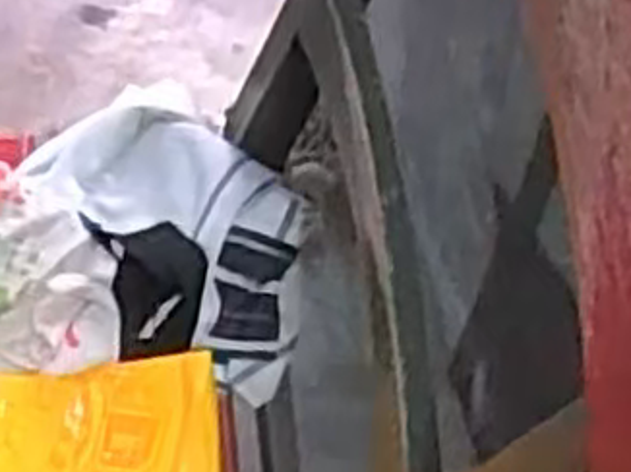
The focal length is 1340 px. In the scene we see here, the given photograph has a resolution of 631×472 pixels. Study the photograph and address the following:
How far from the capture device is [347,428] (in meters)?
1.298

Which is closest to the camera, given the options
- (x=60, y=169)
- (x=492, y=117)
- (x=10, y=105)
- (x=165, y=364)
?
(x=165, y=364)

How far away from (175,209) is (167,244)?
0.024 meters

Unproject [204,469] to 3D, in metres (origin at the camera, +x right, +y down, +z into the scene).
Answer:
(-0.067, 0.141, 0.805)

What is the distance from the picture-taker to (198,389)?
0.829 metres

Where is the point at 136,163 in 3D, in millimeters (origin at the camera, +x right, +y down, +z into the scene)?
(-122, -49, 906)

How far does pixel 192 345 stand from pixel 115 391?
61 mm

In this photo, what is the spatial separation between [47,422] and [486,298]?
0.486 m

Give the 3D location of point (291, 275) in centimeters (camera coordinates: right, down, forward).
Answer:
(-1.6, 2.6, 89.1)

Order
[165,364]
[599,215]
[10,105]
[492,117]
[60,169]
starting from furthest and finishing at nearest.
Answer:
[10,105] → [492,117] → [60,169] → [165,364] → [599,215]

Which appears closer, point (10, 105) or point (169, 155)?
point (169, 155)

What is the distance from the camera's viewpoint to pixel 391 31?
1190 mm

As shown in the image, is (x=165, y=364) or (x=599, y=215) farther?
(x=165, y=364)

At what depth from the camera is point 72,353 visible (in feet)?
2.808

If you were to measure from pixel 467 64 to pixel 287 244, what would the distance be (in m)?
0.314

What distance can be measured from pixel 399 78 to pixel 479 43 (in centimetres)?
11.4

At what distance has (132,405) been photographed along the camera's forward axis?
0.834m

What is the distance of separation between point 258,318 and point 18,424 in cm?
17.2

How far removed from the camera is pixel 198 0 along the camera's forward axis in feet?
4.799

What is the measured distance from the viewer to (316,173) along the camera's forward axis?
1.394 meters

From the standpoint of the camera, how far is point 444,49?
1143 mm

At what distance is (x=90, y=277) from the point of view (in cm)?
87.9

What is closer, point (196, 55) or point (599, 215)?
point (599, 215)
